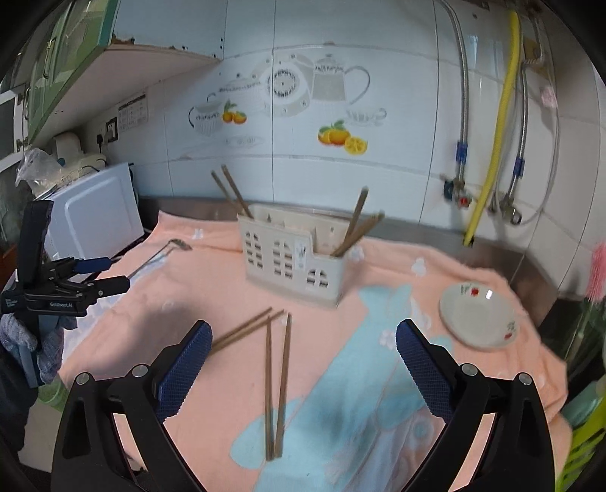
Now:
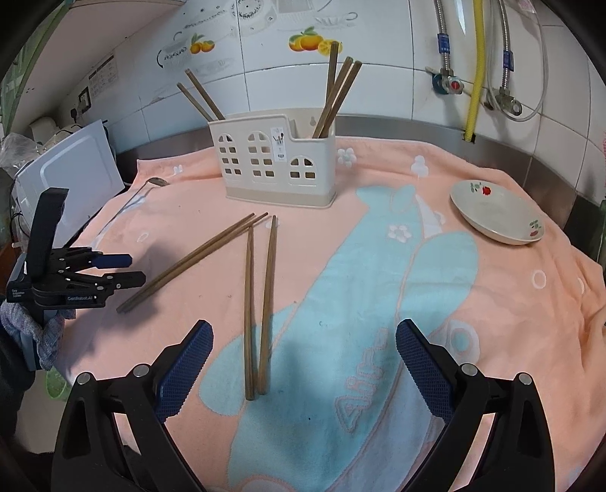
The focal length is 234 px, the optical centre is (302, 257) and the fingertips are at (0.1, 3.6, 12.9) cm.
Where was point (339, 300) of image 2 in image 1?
[336, 396]
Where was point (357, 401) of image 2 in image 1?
[339, 466]
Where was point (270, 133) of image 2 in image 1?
[294, 246]
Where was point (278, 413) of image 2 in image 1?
[287, 470]
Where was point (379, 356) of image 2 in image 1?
[358, 439]
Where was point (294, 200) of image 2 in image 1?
[307, 299]
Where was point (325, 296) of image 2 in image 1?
[325, 393]
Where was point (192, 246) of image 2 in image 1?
[217, 330]
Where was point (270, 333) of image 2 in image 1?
[284, 416]
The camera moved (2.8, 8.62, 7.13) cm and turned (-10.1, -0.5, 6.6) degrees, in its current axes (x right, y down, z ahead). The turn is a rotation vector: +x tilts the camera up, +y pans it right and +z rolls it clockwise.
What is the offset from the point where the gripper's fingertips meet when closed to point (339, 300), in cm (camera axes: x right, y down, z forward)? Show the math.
In image 1: (336, 396)
Lens distortion: too large to triangulate
Depth ≈ 21.8 cm
Right of the camera ≈ 3.6 cm
Down from the camera ≈ 4.1 cm
Offset = (right, down, depth) - fingertips = (3.6, 4.1, 21.8) - (0.1, 3.6, 12.9) = (3.5, 0.5, 8.9) cm
Would the fingertips close on that exact spot? no
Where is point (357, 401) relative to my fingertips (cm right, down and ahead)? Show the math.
In image 1: (339, 466)
Lens distortion: too large to triangulate
Depth ≈ 14.8 cm
Right of the camera ≈ 4.1 cm
Down from the camera ≈ 10.9 cm
Offset = (right, down, depth) - fingertips = (4.1, 10.9, 14.8) - (0.1, 3.6, 12.9) = (4.0, 7.3, 1.9) cm
Would the fingertips close on that exact spot? no
